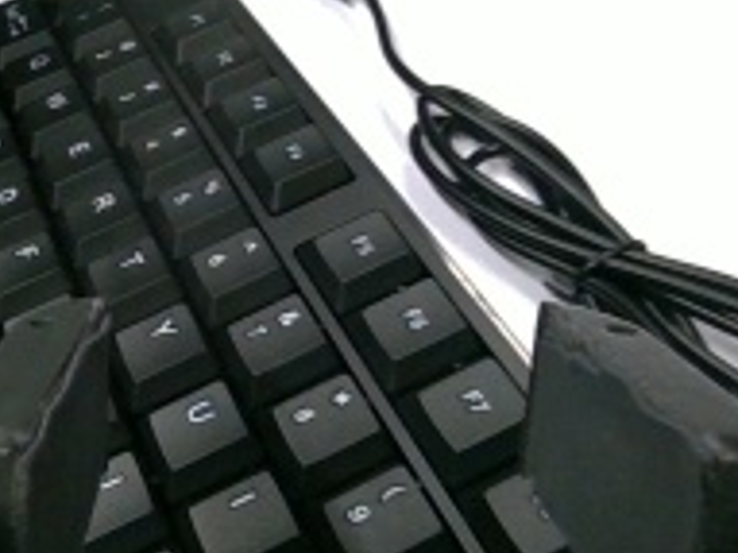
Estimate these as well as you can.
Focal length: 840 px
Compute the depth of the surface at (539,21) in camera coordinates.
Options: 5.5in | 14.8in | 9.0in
9.0in
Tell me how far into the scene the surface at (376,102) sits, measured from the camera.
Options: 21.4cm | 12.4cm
21.4cm
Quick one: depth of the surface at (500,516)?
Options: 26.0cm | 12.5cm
12.5cm
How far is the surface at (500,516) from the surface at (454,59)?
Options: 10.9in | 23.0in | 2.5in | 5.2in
5.2in
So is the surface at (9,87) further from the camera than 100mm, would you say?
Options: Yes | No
Yes
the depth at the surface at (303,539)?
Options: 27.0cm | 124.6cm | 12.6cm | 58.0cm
12.6cm
